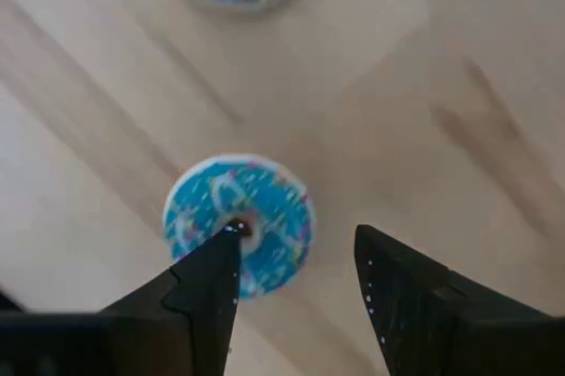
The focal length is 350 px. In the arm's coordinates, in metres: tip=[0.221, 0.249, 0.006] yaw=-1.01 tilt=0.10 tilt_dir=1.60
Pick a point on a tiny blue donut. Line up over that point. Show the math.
Tiny blue donut: pixel (275, 254)
Where the gripper would land: (304, 240)
Offset right in the image ≈ -0.009 m
Offset up in the image ≈ -0.003 m
Image right, in the arm's axes = (cos(yaw), sin(yaw)) = (cos(-1.01), sin(-1.01)) = (0.532, -0.847)
Image up, in the arm's axes = (-sin(yaw), cos(yaw)) = (0.847, 0.532)
Move = offset right × image right + offset up × image up = -0.009 × (0.532, -0.847) + (-0.003) × (0.847, 0.532) = (-0.007, 0.006) m
Target = tip + move = (0.221, 0.249) + (-0.007, 0.006) = (0.214, 0.255) m
Distance to move = √((-0.007)² + 0.006²) = 0.009 m
Lined up before moving (within 0.02 m)? 0.009 < 0.02, so yes
